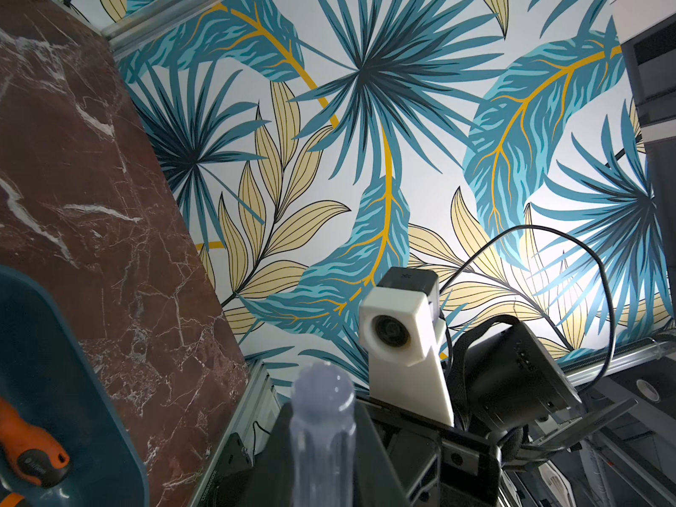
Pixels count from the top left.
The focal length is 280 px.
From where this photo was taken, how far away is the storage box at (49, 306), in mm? 217 mm.
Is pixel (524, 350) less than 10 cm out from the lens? No.
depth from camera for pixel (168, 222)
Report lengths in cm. 52.3 cm.
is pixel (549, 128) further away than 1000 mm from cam No.
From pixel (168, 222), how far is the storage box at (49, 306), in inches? 13.1 in.
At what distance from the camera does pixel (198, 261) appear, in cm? 58.0 cm.
